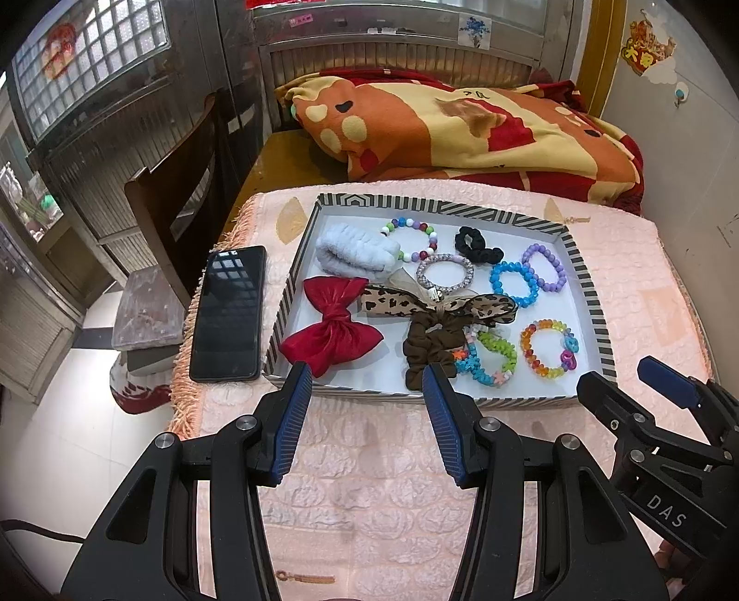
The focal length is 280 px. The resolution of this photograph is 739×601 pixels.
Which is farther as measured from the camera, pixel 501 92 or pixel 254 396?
pixel 501 92

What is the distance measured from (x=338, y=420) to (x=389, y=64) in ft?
2.128

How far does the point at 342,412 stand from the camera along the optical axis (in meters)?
0.222

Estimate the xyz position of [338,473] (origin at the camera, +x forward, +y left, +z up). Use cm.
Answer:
(19.6, 2.1, -13.6)

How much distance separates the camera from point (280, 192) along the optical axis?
347 millimetres

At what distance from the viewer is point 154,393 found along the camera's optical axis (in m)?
0.639

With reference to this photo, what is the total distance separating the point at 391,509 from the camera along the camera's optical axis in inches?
7.04

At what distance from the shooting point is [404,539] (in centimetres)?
16.3

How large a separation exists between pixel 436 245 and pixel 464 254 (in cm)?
3.3

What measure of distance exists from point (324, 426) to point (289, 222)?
24.3 centimetres

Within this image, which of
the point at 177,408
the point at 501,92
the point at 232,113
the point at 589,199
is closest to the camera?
the point at 177,408

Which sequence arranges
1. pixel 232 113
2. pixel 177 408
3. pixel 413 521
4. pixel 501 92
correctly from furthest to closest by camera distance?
pixel 232 113, pixel 501 92, pixel 177 408, pixel 413 521

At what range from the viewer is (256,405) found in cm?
22.3

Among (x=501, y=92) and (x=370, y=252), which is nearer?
(x=370, y=252)

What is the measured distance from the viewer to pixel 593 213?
1.138 ft

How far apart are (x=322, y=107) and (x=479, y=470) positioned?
0.404 metres

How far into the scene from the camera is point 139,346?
1.801ft

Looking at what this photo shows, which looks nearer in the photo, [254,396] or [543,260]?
[254,396]

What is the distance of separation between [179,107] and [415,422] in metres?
0.760

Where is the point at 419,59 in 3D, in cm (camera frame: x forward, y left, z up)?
(43.9, -11.4, 51.9)

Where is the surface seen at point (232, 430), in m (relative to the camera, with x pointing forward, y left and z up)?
(0.071, 0.039, -0.038)

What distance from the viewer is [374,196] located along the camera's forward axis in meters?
0.317

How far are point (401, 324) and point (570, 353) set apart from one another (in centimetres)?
18.5
